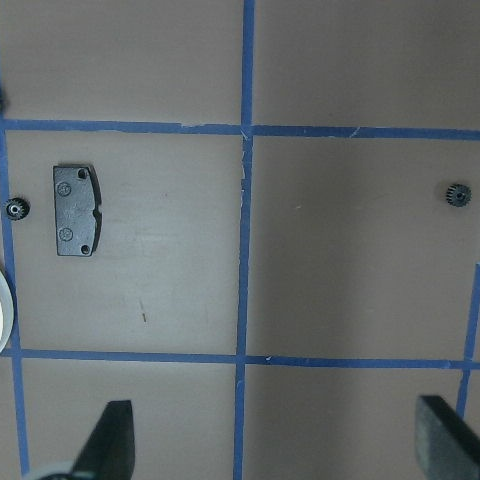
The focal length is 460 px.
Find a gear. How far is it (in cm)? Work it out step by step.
Location: (459, 194)
Opposite edges: (446, 195), (471, 195)
Size in pixels = 471 - 446 = 25 px
True size: about 2.4 cm
Depth = focal length * true size / size in pixels = 460 * 2.4 / 25 = 44.2 cm
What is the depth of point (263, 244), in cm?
47.0
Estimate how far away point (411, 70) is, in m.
0.433
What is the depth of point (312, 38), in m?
0.428
